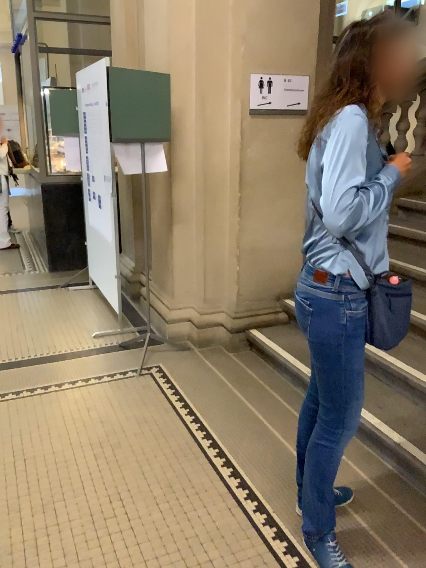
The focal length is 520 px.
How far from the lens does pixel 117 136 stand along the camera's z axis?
331 centimetres

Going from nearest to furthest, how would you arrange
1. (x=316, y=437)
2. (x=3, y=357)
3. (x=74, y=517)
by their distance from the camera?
(x=316, y=437), (x=74, y=517), (x=3, y=357)

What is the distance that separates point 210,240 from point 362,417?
1.67 meters

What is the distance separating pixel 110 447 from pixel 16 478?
0.45 meters

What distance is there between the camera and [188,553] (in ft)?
6.23

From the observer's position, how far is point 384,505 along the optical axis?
2.16 metres

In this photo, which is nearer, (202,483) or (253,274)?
(202,483)

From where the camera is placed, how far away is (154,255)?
13.6ft

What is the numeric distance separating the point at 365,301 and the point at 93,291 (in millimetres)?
3705

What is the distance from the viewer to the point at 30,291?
194 inches

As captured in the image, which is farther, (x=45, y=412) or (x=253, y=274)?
(x=253, y=274)

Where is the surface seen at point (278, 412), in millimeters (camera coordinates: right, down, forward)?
(359, 711, 2860)

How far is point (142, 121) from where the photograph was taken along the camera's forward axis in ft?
10.4

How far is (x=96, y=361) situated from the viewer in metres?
3.45

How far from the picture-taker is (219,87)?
334 cm

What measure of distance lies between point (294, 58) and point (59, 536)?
295 centimetres

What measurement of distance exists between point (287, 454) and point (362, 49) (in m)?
1.79

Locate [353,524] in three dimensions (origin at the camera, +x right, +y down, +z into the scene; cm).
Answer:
(56, 95, 205)

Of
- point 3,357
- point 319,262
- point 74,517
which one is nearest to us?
point 319,262

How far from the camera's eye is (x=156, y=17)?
3620 mm

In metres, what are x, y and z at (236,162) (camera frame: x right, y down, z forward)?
(0.16, -0.79, 3.41)

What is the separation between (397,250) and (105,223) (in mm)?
2148

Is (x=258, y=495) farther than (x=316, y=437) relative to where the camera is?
Yes
